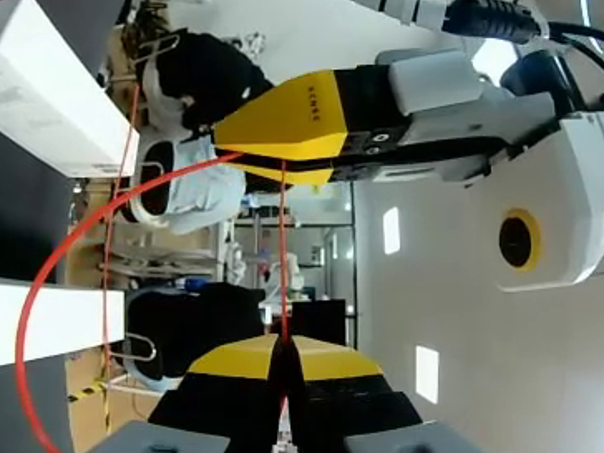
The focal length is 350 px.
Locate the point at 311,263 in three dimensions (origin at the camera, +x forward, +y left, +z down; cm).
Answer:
(537.9, -14.1, 56.3)

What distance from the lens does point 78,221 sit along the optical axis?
5.190 feet

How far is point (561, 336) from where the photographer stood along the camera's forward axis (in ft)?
5.028

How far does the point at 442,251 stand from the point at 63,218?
336.1cm

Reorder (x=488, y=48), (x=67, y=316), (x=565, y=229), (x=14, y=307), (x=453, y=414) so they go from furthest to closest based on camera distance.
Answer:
(x=453, y=414), (x=488, y=48), (x=67, y=316), (x=14, y=307), (x=565, y=229)

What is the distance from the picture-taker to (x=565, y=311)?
153.8 centimetres

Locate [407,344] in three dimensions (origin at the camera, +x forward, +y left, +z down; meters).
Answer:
(4.055, -1.305, 1.483)

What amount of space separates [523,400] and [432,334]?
1.618 meters

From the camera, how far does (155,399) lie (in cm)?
255.1

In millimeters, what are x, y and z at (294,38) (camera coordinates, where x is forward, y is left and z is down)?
(2966, 58, -1759)

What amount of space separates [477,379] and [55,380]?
2922 mm

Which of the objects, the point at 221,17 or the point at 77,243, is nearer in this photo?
the point at 77,243

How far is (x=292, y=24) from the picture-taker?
2.756 meters

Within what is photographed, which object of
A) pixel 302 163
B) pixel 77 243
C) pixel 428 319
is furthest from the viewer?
pixel 428 319

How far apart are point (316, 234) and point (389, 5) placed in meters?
5.304

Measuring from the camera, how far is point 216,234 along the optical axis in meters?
1.866

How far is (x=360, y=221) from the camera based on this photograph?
5111 mm

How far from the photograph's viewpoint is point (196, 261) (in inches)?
75.52

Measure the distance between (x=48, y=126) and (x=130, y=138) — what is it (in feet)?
0.448

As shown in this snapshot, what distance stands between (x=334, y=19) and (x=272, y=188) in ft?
7.114

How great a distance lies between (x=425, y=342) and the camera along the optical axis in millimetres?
3545

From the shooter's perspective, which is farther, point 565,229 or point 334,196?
point 334,196

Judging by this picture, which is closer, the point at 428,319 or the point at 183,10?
the point at 183,10
